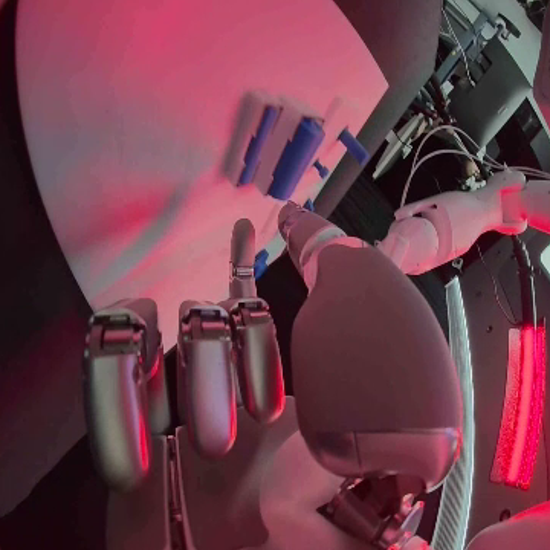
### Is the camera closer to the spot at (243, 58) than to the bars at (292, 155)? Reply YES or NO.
YES

